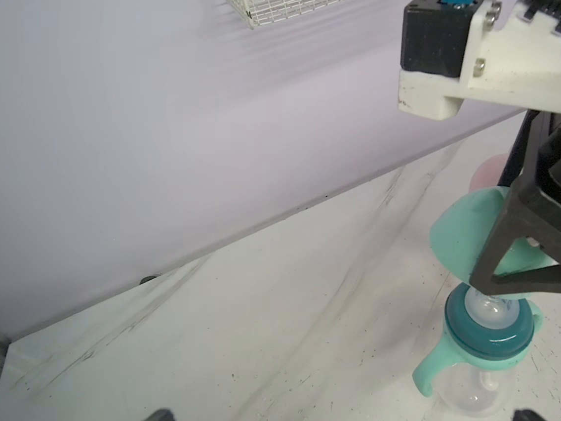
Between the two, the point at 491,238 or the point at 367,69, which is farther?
the point at 367,69

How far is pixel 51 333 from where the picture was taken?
564 millimetres

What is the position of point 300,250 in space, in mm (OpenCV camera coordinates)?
(36, 61, 537)

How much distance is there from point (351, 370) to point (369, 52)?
439 mm

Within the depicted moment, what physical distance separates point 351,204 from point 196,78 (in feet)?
0.956

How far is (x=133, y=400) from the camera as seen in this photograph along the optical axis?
439mm

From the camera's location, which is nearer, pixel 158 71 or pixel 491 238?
pixel 491 238

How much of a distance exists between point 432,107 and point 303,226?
42.8 centimetres

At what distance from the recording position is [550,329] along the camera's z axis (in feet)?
1.078

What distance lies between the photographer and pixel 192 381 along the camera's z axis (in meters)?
0.433

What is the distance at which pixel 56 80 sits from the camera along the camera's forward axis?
0.452 meters

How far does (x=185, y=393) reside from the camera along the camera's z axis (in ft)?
1.393

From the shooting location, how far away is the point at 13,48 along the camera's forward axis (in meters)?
0.428

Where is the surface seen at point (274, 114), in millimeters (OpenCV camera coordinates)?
(-3, -135, 537)

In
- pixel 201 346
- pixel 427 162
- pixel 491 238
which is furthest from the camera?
pixel 427 162

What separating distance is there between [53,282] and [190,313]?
22.8 cm

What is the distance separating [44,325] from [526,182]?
28.18 inches

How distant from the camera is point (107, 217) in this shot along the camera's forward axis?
0.552m

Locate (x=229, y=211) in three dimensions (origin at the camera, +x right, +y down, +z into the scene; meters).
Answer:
(-0.080, 0.004, 0.602)

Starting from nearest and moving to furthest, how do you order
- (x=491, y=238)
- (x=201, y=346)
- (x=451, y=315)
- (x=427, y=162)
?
(x=491, y=238) < (x=451, y=315) < (x=201, y=346) < (x=427, y=162)

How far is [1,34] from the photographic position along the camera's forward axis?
42.0 centimetres

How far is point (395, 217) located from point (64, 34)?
0.464 metres

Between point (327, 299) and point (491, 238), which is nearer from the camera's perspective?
point (491, 238)
